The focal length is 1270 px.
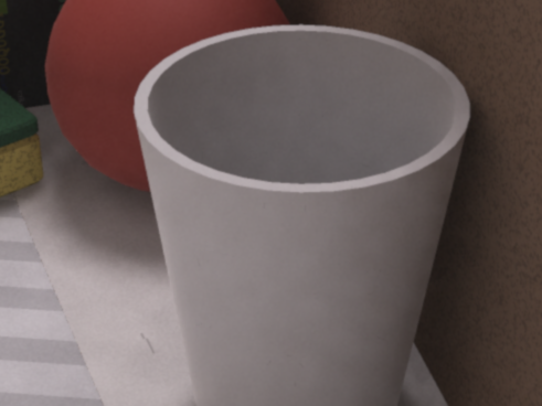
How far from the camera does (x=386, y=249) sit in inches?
10.71

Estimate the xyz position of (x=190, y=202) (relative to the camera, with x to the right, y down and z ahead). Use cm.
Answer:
(-1.7, 0.0, 26.8)

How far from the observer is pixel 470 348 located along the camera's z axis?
1.025 feet

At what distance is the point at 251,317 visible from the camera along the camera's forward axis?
0.281m

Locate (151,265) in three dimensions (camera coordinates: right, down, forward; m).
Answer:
(-0.036, 0.019, 0.386)

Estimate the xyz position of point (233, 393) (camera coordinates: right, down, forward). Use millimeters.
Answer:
(-9, 45, 302)

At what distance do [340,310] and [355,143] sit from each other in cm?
6.0

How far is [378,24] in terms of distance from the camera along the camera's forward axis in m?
0.347

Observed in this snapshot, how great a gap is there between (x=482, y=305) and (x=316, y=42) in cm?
7.6

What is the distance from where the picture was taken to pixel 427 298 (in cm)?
33.9

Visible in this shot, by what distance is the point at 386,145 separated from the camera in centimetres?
31.8

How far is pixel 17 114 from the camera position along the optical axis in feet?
1.350

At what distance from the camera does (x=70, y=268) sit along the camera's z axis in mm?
384

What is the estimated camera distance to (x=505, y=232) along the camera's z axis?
0.281 meters
